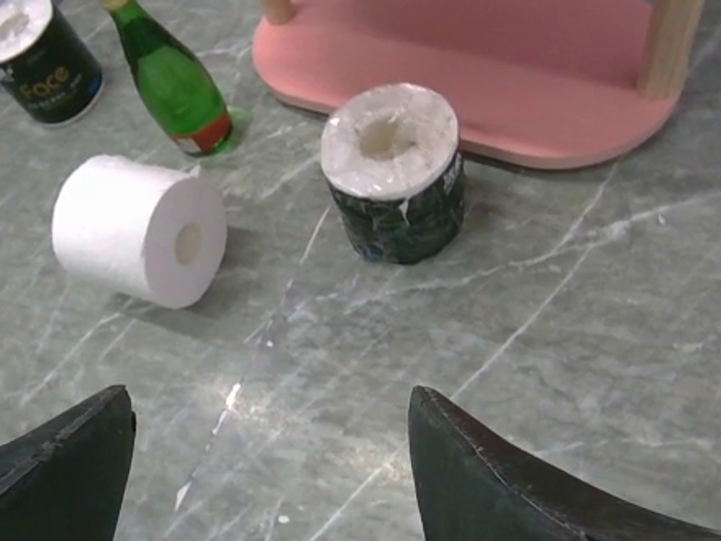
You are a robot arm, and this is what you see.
Trimming a strip off just one side edge, which side, left or right, would you crop to cut out the white roll @ (140,231) but keep the dark-banded roll @ (394,171)?
Left.
Pushing the dark-banded roll @ (394,171) in a straight line until it touches the white roll @ (140,231): which way does the dark-banded roll @ (394,171) travel in the camera's view, right or left?
Left.
